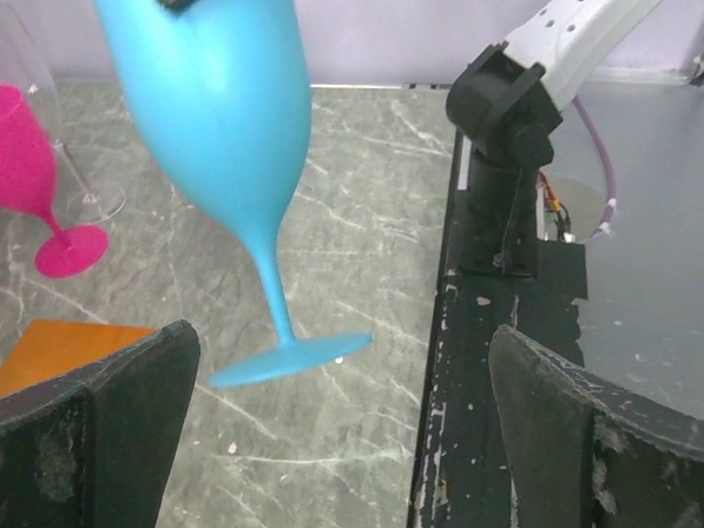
Operator: Please tell me the depth of point (20, 81) as seen from the camera. (Unit: cm) A rough figure will do. Answer in JSON.
Robot: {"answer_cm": 47}
Operator: Depth of point (643, 488) from the viewer? (Unit: cm) A rough figure will do. Answer in JSON.
Robot: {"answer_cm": 7}
Operator: Taking point (474, 362) as the reference, how far behind it is point (576, 125) in depth? (Unit: cm) A rough figure will do. Answer in JSON.
Robot: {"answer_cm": 19}
Operator: What's the depth to point (91, 167)? (Unit: cm) A rough figure will do. Answer in JSON.
Robot: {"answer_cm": 63}
